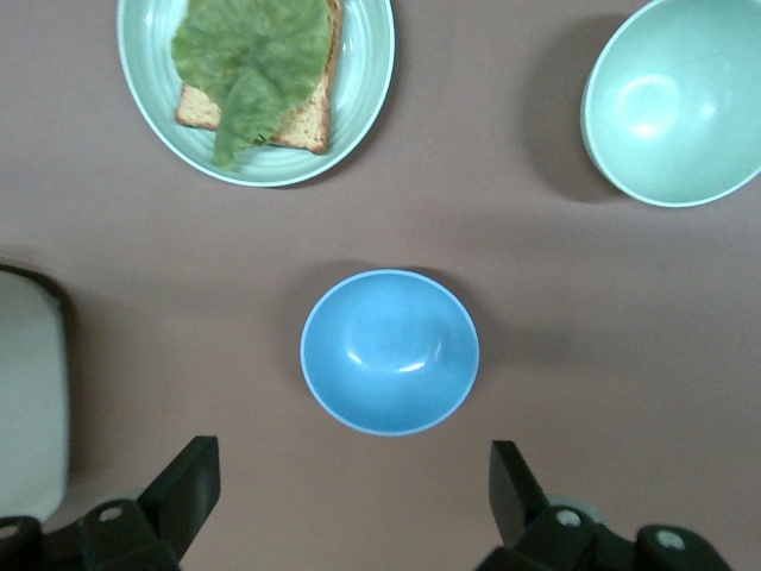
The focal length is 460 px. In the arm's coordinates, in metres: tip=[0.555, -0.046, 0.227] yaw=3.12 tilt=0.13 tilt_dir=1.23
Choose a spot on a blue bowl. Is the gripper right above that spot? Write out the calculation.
Blue bowl: pixel (389, 342)
Spot straight below the gripper: (382, 308)
Offset right in the picture ~ 0.005 m
Offset up in the picture ~ -0.031 m
Picture right, in the arm's axes = (cos(yaw), sin(yaw)) = (cos(3.12), sin(3.12)) = (-1.000, 0.022)
Picture up, in the arm's axes = (-sin(yaw), cos(yaw)) = (-0.022, -1.000)
Move = offset right * picture right + offset up * picture up = 0.005 * (-1.000, 0.022) + (-0.031) * (-0.022, -1.000) = (-0.004, 0.031) m
Goal = tip + move = (0.555, -0.046) + (-0.004, 0.031) = (0.551, -0.015) m
Distance to move = sqrt((-0.004)**2 + 0.031**2) = 0.031 m
Lined up (within 0.02 m)? 0.031 >= 0.02, so no
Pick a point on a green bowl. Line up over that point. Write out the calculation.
Green bowl: pixel (672, 94)
Spot straight below the gripper: (382, 308)
Offset right in the picture ~ 0.218 m
Offset up in the picture ~ 0.162 m
Picture right, in the arm's axes = (cos(yaw), sin(yaw)) = (cos(3.12), sin(3.12)) = (-1.000, 0.022)
Picture up, in the arm's axes = (-sin(yaw), cos(yaw)) = (-0.022, -1.000)
Move = offset right * picture right + offset up * picture up = 0.218 * (-1.000, 0.022) + 0.162 * (-0.022, -1.000) = (-0.222, -0.157) m
Goal = tip + move = (0.555, -0.046) + (-0.222, -0.157) = (0.333, -0.203) m
Distance to move = sqrt((-0.222)**2 + (-0.157)**2) = 0.272 m
Lined up before the move (within 0.02 m)? 0.272 >= 0.02, so no
